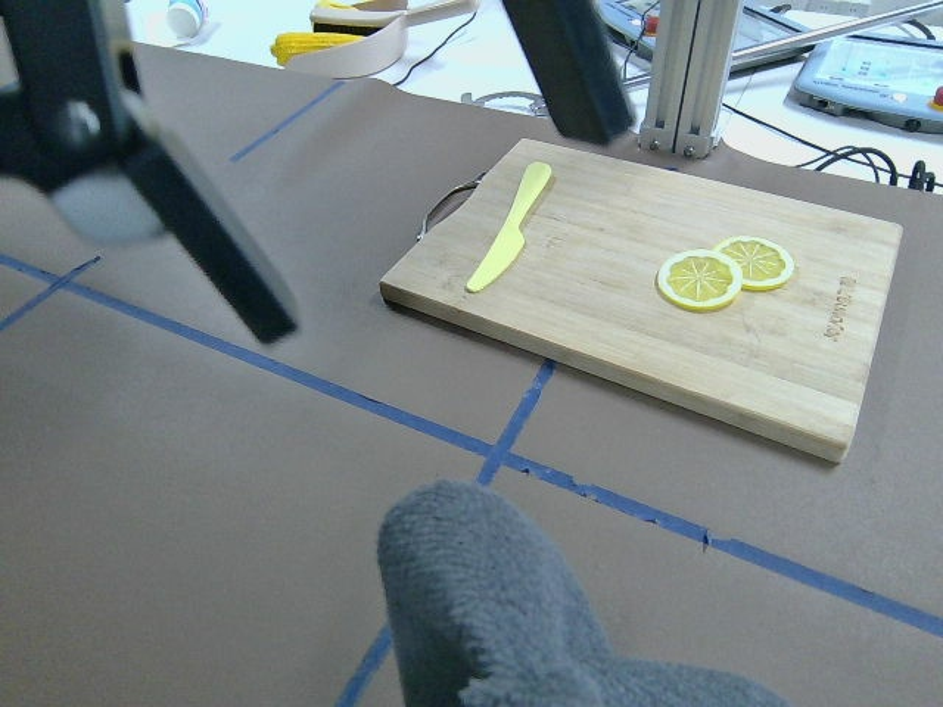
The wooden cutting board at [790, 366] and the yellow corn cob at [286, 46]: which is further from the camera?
the yellow corn cob
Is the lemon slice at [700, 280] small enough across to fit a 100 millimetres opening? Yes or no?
yes
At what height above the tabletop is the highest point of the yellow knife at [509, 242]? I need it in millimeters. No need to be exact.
16 millimetres
